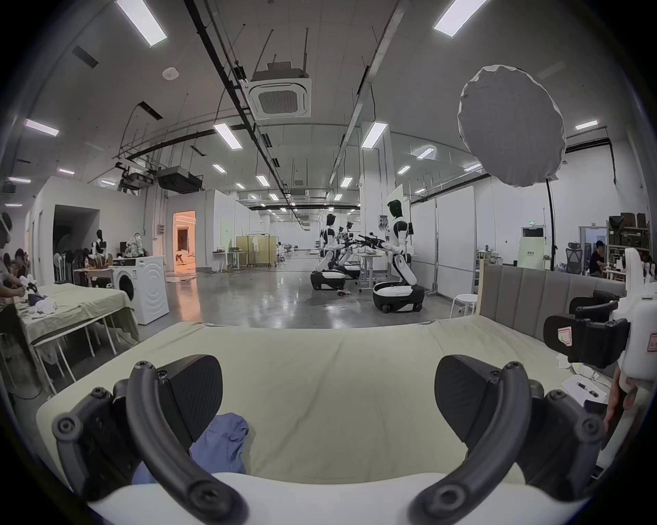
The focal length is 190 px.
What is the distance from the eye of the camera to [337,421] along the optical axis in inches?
15.63

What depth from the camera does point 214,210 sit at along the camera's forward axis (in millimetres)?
6123

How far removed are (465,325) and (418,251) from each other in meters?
3.153

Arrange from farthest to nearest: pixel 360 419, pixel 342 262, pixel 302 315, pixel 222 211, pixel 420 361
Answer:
pixel 222 211 > pixel 342 262 > pixel 302 315 > pixel 420 361 > pixel 360 419

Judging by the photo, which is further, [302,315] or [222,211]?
[222,211]

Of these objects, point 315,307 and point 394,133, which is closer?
point 315,307

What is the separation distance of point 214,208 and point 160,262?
4870 millimetres

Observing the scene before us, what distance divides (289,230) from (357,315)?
6151 mm

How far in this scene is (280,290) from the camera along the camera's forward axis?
4.137m

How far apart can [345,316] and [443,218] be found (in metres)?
2.338

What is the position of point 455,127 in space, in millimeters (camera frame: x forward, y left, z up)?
(4643, -4321, 4646)

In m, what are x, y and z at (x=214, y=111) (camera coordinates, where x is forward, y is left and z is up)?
(3.578, 3.075, 4.085)

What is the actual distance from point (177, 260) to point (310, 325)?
23.455 feet

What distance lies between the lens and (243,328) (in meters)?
0.990

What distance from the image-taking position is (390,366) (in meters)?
0.655

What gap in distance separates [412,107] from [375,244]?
5.098 meters

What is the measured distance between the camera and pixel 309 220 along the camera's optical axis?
807.8 cm

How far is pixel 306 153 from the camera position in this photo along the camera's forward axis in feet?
24.336

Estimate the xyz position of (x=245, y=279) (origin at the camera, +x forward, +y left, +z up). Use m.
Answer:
(5.302, 2.428, -0.460)

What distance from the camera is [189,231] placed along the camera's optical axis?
6260 mm

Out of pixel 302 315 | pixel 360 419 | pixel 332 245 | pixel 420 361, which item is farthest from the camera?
pixel 332 245

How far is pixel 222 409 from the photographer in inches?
15.56

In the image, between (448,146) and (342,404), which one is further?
(448,146)
